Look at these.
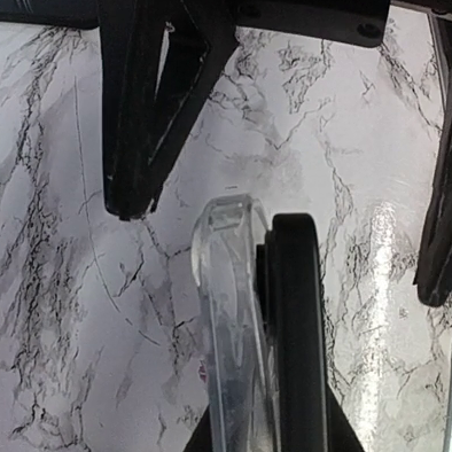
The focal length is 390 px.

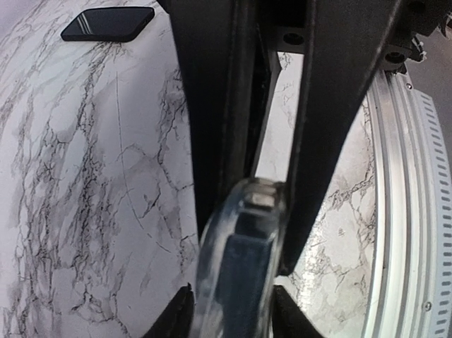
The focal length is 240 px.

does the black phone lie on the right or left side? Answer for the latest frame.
left
